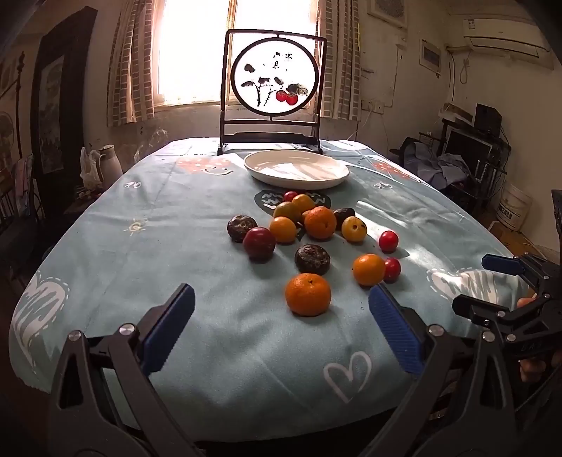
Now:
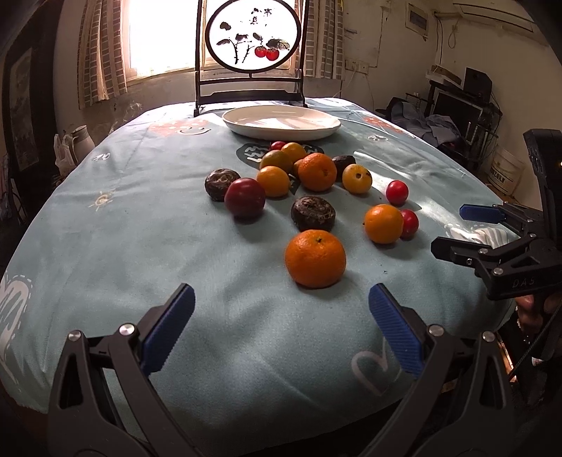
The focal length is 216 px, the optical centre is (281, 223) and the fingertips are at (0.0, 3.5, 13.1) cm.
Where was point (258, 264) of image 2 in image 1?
[265, 295]
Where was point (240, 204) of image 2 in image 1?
[255, 248]
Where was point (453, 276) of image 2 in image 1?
[423, 313]
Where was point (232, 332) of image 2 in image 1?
[241, 340]
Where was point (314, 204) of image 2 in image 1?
[313, 252]
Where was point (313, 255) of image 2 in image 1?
[305, 292]
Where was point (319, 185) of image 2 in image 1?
[321, 234]
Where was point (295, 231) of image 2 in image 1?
[297, 272]
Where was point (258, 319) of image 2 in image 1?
[261, 333]
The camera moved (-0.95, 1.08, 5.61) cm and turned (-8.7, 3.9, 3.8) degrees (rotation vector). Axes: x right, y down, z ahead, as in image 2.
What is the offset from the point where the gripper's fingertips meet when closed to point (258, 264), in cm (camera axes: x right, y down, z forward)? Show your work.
Match in image 1: (265, 295)
Lens distortion: small
With the camera's turn undone = (265, 295) rotated by (8.7, -3.9, -3.8) degrees = (255, 262)
Shift in x = 255 - 258 = -3 px, too small to triangulate
Estimated depth ≈ 16.7 cm
Right of the camera = (x - centre x) · depth / focal length = (258 - 281) · 16.7 / 216 = -1.8 cm
Down from the camera = (y - centre y) · depth / focal length = (264 - 223) · 16.7 / 216 = 3.2 cm
From the fingertips = (right, down, depth) - fingertips = (-1.8, 3.2, 16.7) - (0.0, 3.5, 13.1) = (-1.8, -0.3, 3.6) cm
Between the fingers? no
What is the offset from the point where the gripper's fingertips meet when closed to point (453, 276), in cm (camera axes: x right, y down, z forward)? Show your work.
Match in image 1: (423, 313)
Lens distortion: too large to triangulate
Estimated depth ≈ 14.3 cm
Right of the camera ≈ 15.5 cm
Down from the camera ≈ 4.8 cm
From the fingertips = (right, down, depth) - fingertips = (15.5, 4.8, 14.3) - (0.0, 3.5, 13.1) = (15.5, 1.3, 1.2) cm
Between the fingers? no
